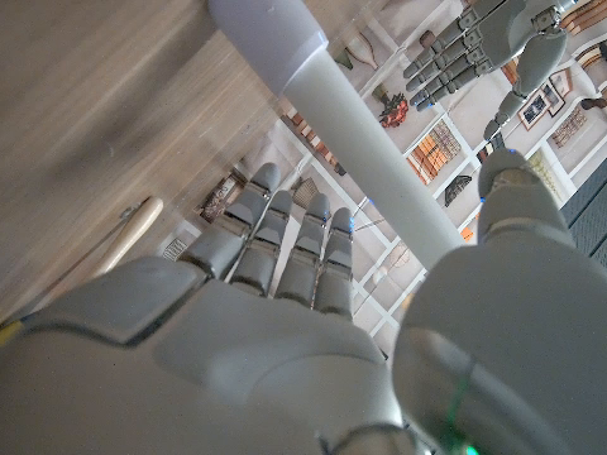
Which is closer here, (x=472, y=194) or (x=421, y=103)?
(x=421, y=103)

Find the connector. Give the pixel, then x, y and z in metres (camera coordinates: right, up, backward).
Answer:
(264,30), at (-0.016, 0.075, -0.120)

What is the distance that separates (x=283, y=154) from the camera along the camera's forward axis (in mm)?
753

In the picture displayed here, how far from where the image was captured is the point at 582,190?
1.67 m

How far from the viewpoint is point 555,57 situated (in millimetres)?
329

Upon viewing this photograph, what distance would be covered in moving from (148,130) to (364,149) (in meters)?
0.13

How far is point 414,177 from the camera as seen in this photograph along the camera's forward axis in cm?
14.5

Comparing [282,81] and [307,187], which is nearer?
[282,81]

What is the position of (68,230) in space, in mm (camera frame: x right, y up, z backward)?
(-149, -2, -185)

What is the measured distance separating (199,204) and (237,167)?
13.0 centimetres

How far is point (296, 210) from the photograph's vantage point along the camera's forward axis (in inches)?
30.71

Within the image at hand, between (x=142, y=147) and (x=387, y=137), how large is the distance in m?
0.15

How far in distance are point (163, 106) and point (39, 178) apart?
0.222ft

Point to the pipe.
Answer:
[361,139]

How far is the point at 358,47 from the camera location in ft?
2.49

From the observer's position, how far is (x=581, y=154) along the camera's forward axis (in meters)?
0.91

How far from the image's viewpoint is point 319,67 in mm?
127

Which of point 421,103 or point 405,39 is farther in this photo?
point 405,39

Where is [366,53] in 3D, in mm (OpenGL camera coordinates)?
(170, 430, -764)
